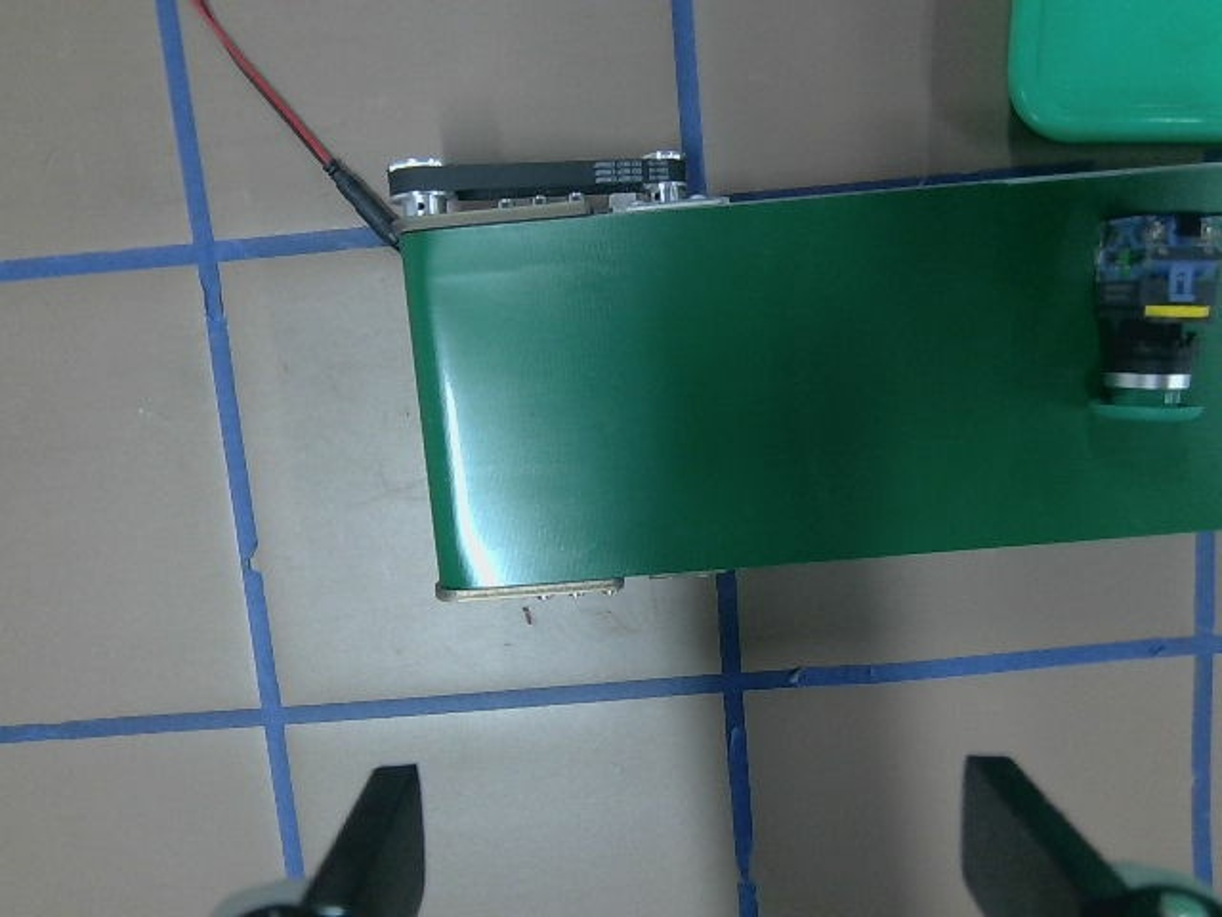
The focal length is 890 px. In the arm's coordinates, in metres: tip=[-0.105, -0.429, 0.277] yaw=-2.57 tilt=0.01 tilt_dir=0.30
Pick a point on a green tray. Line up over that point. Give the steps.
Green tray: at (1100, 67)
Spot straight below the gripper: (655, 543)
Gap right in the picture ≈ 0.211 m
Gap up in the picture ≈ 0.206 m
Picture right, in the arm's axes = (cos(yaw), sin(yaw)) = (cos(-2.57), sin(-2.57)) = (-0.841, -0.541)
Picture up, in the arm's axes = (-sin(yaw), cos(yaw)) = (0.541, -0.841)
Move = gap right × picture right + gap up × picture up = 0.211 × (-0.841, -0.541) + 0.206 × (0.541, -0.841) = (-0.066, -0.287) m
New position = tip + move = (-0.105, -0.429) + (-0.066, -0.287) = (-0.171, -0.716) m
Length of the move = √((-0.066)² + (-0.287)²) = 0.294 m
Lined up to begin with (within 0.02 m)? 0.294 ≥ 0.02, so no
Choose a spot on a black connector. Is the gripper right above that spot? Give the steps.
Black connector: at (367, 201)
Spot straight below the gripper: (655, 543)
Gap right in the picture ≈ -0.131 m
Gap up in the picture ≈ 0.153 m
Picture right, in the arm's axes = (cos(yaw), sin(yaw)) = (cos(-2.57), sin(-2.57)) = (-0.841, -0.541)
Picture up, in the arm's axes = (-sin(yaw), cos(yaw)) = (0.541, -0.841)
Move = gap right × picture right + gap up × picture up = -0.131 × (-0.841, -0.541) + 0.153 × (0.541, -0.841) = (0.193, -0.058) m
New position = tip + move = (-0.105, -0.429) + (0.193, -0.058) = (0.088, -0.487) m
Length of the move = √(0.193² + (-0.058)²) = 0.202 m
Lined up (within 0.02 m)? 0.202 ≥ 0.02, so no
